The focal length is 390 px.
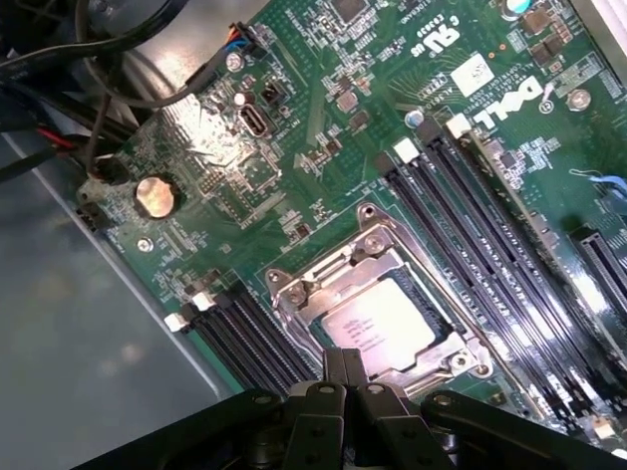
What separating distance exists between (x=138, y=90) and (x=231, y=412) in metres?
0.175

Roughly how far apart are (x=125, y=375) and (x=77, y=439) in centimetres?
3.0

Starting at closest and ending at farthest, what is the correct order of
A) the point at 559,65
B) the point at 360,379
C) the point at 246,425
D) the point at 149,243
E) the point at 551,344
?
the point at 246,425 → the point at 360,379 → the point at 559,65 → the point at 551,344 → the point at 149,243

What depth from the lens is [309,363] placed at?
0.672 feet

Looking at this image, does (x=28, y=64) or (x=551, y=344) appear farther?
(x=551, y=344)

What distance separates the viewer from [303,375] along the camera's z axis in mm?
204

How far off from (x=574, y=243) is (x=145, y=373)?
0.199m

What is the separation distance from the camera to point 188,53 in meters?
0.189

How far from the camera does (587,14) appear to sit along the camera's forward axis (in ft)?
0.463

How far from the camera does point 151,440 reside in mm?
81

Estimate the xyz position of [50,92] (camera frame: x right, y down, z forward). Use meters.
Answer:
(-0.132, -0.072, 0.195)

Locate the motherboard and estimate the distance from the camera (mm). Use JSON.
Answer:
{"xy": [323, 145], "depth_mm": 175}

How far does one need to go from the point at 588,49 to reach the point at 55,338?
239 millimetres

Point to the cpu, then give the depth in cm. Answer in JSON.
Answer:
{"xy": [378, 323], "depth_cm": 18.3}

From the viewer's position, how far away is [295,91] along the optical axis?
0.172m

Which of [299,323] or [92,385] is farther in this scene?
[299,323]

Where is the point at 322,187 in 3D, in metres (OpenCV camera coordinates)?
(0.004, -0.022, 0.180)

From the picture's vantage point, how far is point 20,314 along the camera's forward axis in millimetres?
153

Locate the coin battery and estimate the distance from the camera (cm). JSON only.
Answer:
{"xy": [156, 195], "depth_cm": 19.0}

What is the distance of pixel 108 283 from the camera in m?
0.194
